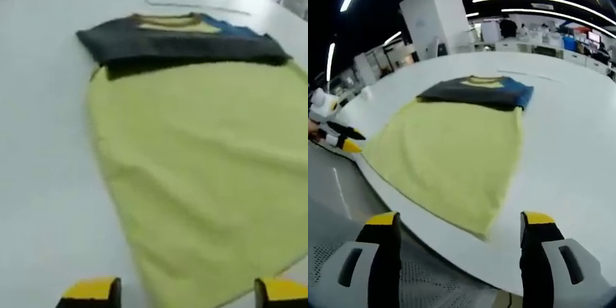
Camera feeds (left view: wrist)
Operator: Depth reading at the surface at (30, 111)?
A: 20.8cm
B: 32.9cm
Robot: A: 20.8cm
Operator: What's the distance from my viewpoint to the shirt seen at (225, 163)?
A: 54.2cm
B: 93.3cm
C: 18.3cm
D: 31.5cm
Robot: C: 18.3cm
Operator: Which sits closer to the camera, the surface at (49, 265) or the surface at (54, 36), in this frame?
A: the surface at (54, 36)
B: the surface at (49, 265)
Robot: B: the surface at (49, 265)
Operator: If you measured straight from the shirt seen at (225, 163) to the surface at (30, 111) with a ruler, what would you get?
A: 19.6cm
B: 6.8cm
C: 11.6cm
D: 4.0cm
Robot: A: 19.6cm
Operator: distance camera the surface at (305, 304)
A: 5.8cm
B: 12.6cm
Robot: A: 5.8cm
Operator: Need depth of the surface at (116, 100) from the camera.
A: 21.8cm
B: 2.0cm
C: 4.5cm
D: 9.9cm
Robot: A: 21.8cm
